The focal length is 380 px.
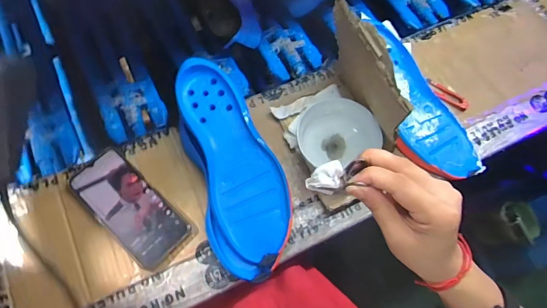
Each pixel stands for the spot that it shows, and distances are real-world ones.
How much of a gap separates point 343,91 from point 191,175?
0.264m

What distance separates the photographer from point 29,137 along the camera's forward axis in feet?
1.863

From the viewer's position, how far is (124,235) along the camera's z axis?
47.6 cm

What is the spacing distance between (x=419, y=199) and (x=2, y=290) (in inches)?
19.10

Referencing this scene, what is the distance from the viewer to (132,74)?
626mm

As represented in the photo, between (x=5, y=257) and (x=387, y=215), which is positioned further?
(x=5, y=257)

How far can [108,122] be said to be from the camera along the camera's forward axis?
58.7cm

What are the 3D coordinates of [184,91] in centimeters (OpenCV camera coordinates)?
(-11.4, -8.0, 48.4)

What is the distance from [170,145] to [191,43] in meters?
0.217

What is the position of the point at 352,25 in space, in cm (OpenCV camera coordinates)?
(8.9, -14.5, 42.6)

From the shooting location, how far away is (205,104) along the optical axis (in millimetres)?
489

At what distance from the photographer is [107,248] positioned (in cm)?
47.9

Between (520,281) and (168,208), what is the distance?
4.636 feet

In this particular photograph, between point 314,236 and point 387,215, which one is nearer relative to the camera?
point 387,215

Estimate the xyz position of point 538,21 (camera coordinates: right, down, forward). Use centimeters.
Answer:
(46.9, -23.5, 66.9)

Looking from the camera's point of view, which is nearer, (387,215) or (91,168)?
(387,215)

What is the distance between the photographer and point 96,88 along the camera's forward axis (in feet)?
1.989

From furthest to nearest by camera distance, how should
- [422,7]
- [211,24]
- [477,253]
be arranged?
[477,253], [422,7], [211,24]

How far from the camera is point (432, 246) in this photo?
1.017 ft

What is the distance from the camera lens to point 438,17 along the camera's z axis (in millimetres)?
714

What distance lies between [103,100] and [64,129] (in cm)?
7.3

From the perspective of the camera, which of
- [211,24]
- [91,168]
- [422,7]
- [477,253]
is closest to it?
[91,168]

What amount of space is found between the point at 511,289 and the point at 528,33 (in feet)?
3.649
